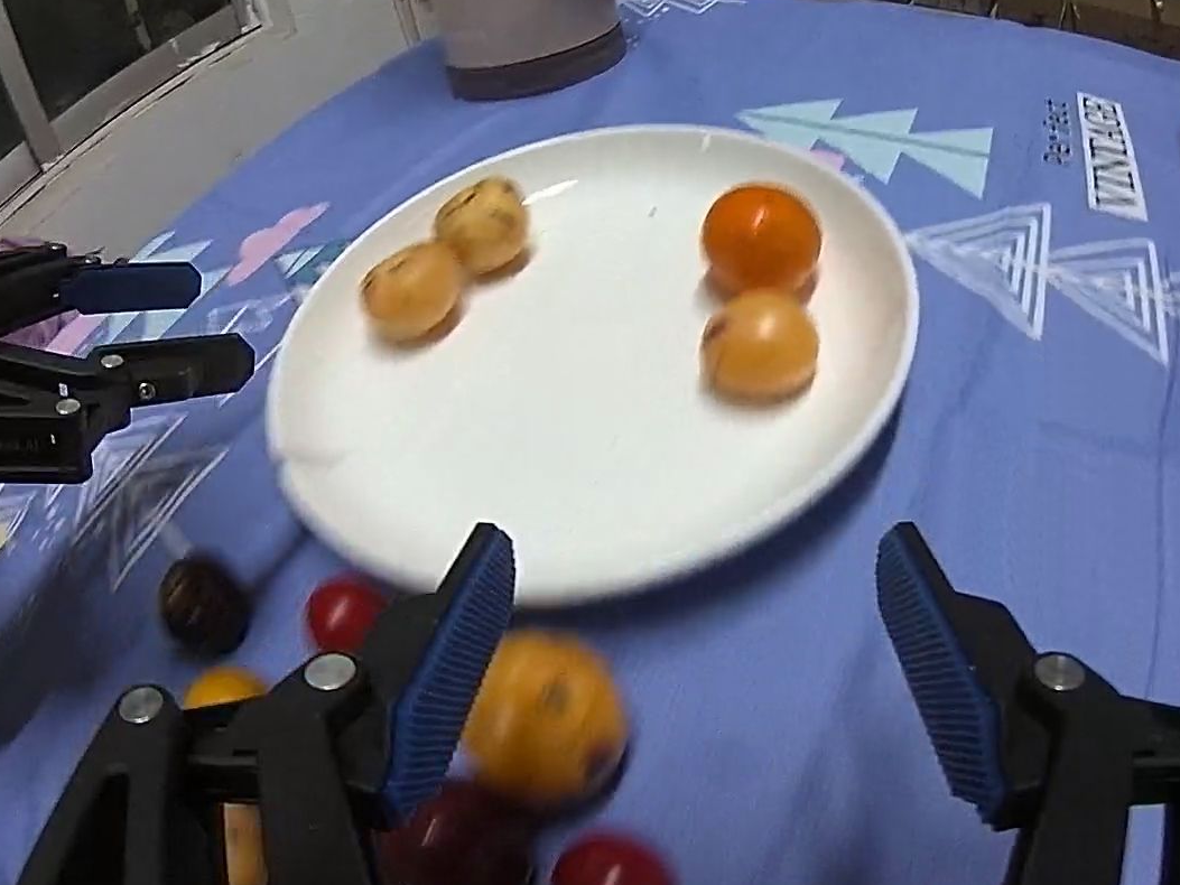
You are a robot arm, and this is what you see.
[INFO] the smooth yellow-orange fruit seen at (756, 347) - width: 4.1 cm
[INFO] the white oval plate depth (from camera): 25.1 cm
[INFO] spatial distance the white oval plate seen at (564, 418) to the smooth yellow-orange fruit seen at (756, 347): 7.6 cm
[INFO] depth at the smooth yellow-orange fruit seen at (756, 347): 23.0 cm
